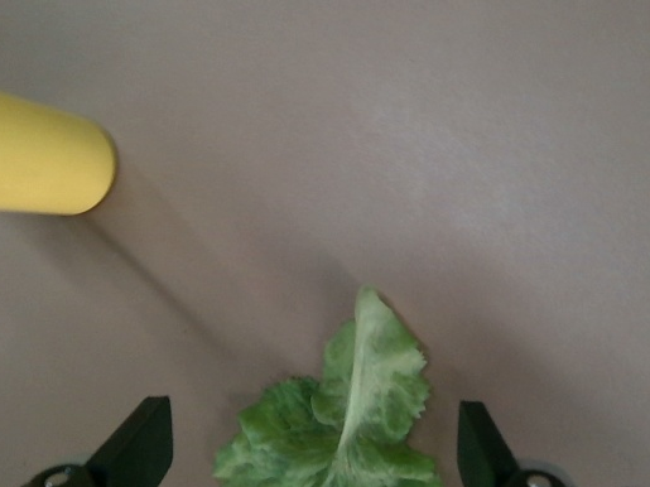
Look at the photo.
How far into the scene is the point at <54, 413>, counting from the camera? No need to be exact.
33 cm
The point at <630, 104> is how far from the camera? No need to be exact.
23 cm
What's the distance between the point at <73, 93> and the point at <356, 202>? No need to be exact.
21 cm
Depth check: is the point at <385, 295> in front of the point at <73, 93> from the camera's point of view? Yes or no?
yes
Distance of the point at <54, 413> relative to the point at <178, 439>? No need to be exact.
9 cm
